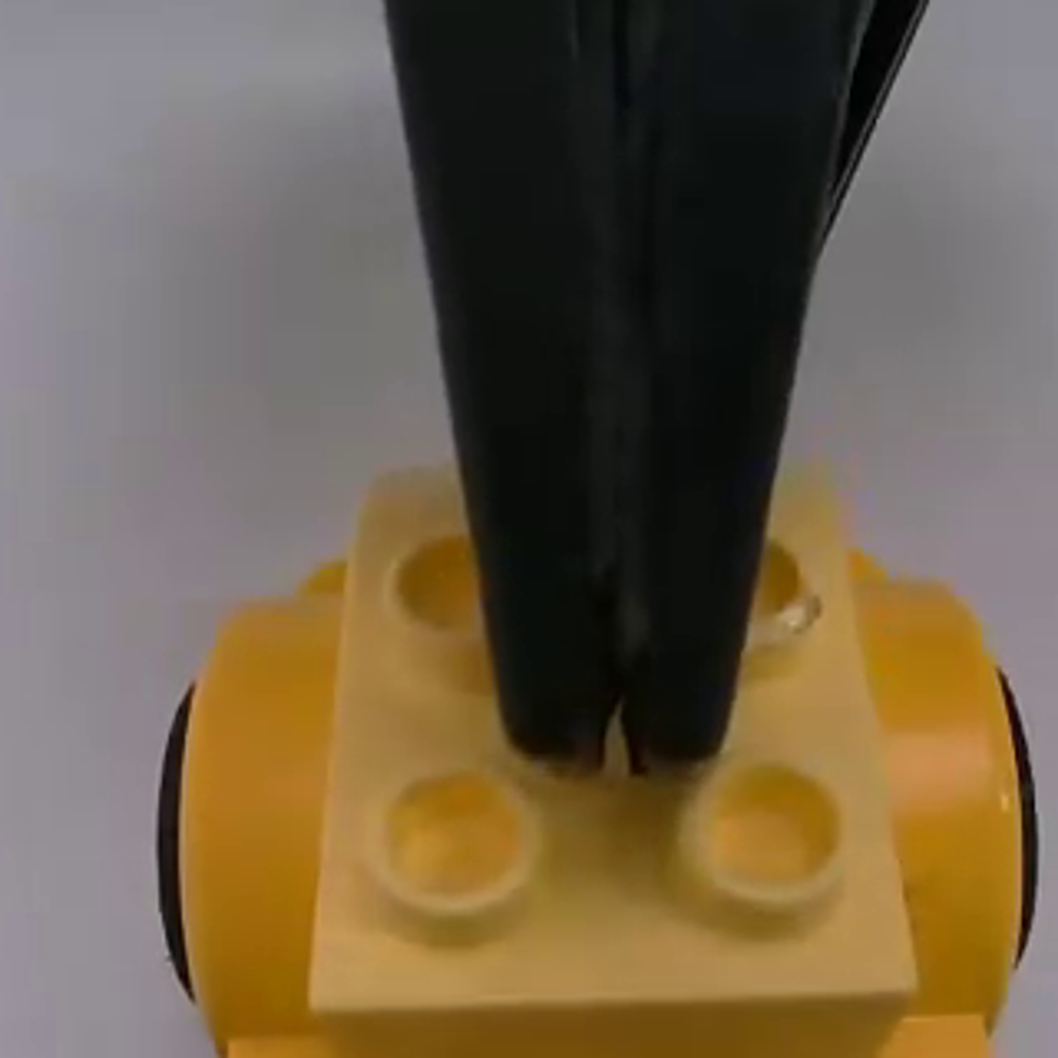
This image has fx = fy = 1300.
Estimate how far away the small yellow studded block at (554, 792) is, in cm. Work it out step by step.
True size ~ 3.1 cm
Endpoints: (330, 790), (889, 795)
Size in the image = sqrt((889 - 330)**2 + (795 - 790)**2) = 559 px
Depth = focal length * true size / size in the image = 1300 * 3.1 / 559 = 7.2 cm
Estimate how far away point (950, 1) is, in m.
0.175
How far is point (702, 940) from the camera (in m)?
0.069
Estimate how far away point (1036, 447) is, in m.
0.137
